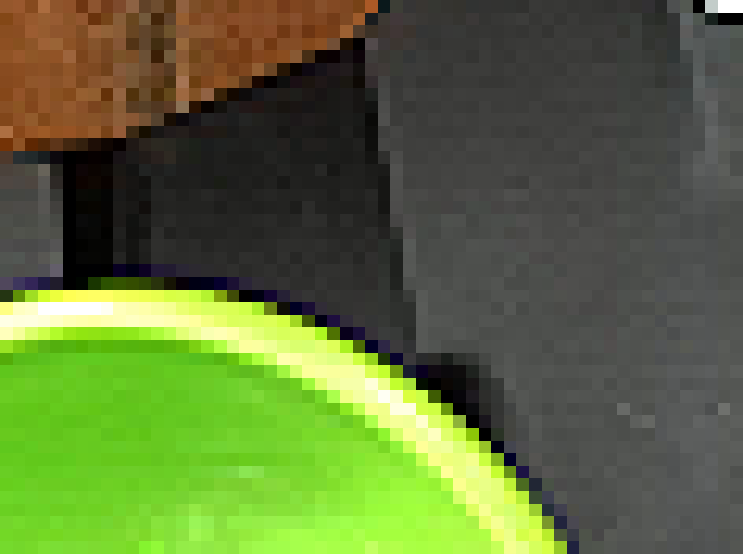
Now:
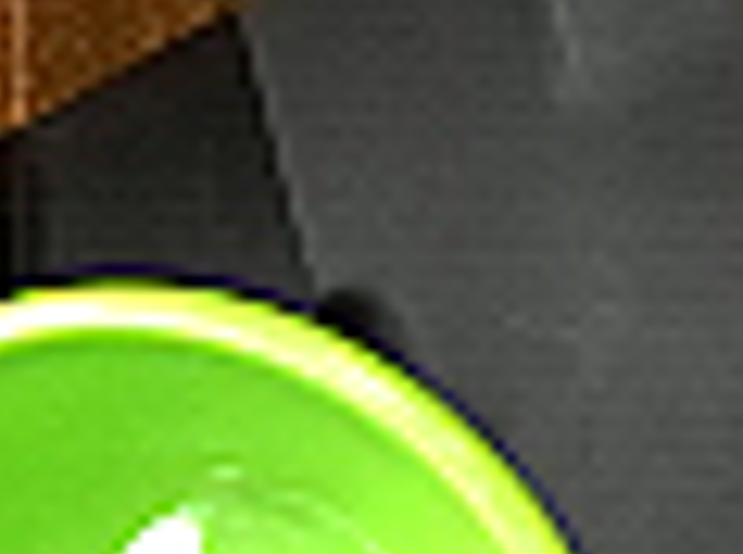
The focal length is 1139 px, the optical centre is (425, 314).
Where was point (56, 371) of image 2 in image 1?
moved
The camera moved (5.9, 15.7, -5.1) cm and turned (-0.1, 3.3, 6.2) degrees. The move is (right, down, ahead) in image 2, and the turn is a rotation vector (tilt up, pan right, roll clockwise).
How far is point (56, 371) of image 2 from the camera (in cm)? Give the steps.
In image 1: it moved, so can't triangulate
Estimated depth ~ 16.4 cm
